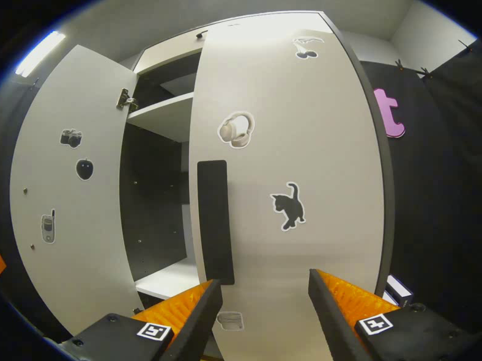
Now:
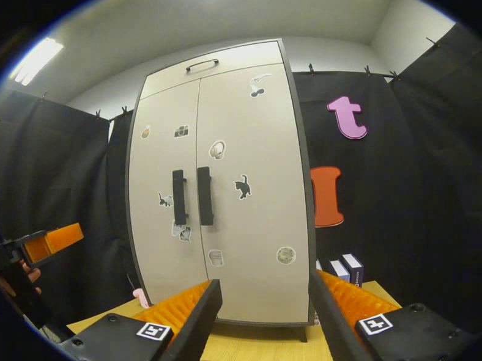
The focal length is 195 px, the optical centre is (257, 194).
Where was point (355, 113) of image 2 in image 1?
[392, 108]
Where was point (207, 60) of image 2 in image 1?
[225, 25]
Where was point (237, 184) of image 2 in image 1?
[278, 199]
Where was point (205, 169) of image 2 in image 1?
[218, 165]
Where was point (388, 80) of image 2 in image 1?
[420, 77]
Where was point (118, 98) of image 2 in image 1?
hidden
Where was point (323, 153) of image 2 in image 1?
hidden
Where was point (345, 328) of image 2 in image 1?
on the gripper
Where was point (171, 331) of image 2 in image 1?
on the gripper
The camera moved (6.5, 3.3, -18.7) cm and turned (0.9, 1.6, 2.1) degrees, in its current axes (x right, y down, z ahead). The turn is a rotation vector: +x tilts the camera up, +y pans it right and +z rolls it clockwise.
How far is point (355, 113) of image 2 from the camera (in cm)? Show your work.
In image 1: (392, 108)
Lens distortion: too large to triangulate
Depth ≈ 88.6 cm
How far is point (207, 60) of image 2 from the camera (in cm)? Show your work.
In image 1: (225, 25)
Lens distortion: too large to triangulate
Depth ≈ 49.9 cm
